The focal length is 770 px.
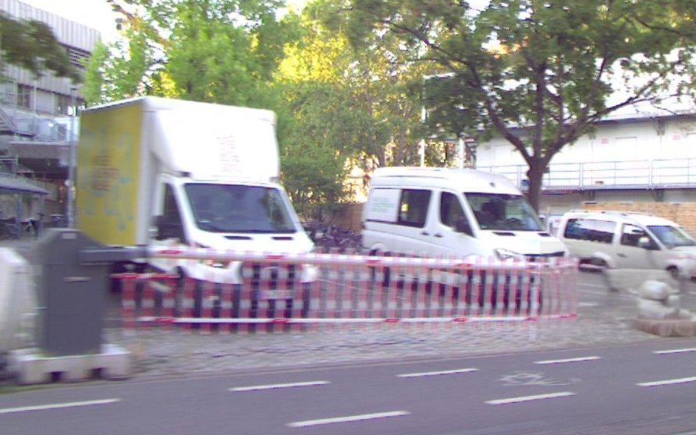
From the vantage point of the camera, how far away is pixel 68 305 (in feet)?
25.0

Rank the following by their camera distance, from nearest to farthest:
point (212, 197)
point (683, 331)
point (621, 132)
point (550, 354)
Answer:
point (550, 354) < point (683, 331) < point (212, 197) < point (621, 132)

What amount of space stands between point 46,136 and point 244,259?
40.3 meters

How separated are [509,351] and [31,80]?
53599 mm

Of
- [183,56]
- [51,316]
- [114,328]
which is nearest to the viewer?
[51,316]

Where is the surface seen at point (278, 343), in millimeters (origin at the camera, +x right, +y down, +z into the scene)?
(-815, 1427, 9118)

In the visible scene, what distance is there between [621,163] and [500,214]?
19.5 m

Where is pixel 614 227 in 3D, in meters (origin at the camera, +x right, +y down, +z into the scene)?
(6.56, 0.25, 18.87)

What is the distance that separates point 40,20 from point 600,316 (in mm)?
10847

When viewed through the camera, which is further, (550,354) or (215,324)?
(215,324)

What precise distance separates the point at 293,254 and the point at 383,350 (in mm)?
2480

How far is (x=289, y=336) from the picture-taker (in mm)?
9400

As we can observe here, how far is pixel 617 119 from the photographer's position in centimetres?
3323

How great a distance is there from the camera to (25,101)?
54.5 metres

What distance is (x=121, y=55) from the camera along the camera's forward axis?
1016 inches

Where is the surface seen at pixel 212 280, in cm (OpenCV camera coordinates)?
(-152, 68, 874)

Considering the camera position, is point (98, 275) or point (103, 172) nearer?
point (98, 275)

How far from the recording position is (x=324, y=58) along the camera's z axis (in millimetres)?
67860

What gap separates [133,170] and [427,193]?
597 cm

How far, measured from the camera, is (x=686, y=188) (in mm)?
31275

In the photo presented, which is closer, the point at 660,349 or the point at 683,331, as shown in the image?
the point at 660,349

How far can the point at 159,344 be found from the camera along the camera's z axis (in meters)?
8.65

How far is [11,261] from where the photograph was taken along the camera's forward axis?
8.72 metres
